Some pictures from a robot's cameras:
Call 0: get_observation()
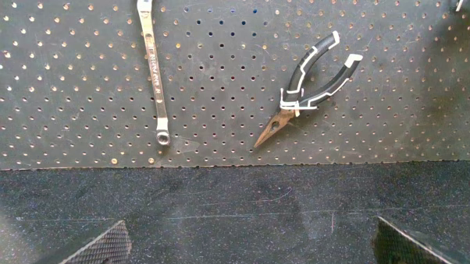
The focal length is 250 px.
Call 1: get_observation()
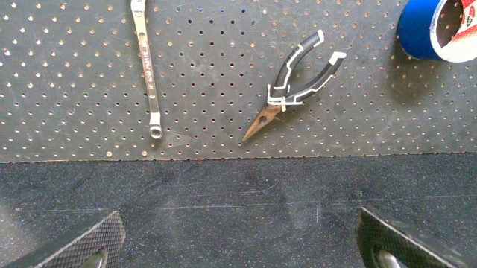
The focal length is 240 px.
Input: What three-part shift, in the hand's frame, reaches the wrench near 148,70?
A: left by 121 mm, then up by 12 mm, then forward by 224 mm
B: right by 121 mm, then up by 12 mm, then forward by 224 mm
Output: A
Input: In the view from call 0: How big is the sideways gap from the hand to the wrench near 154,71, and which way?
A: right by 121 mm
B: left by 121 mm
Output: B
